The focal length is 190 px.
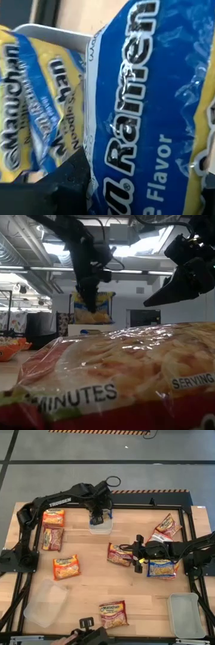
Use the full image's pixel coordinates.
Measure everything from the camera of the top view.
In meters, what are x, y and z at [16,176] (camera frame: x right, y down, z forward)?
(-0.077, 0.058, 0.160)

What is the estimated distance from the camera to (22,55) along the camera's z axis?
0.483 feet

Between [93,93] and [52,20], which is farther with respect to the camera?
[52,20]

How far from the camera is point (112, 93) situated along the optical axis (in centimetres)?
6.0

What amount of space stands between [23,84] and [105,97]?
10.6cm

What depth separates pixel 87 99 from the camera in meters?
0.071

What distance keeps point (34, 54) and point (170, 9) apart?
0.126 meters

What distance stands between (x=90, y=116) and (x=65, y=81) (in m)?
0.093

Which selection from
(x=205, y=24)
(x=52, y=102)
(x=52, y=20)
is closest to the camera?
(x=205, y=24)

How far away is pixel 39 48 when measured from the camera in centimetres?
15.4

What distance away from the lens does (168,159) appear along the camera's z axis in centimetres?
5.2

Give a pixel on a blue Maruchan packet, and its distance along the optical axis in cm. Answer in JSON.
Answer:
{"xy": [160, 107], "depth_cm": 5.3}

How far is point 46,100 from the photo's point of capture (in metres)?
0.146

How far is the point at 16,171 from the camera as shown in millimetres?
160

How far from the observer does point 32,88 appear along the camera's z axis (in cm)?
14.5

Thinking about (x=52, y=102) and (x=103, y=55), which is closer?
(x=103, y=55)

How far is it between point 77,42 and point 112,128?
13.2cm

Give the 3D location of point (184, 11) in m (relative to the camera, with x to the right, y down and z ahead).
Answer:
(0.020, -0.024, 0.049)
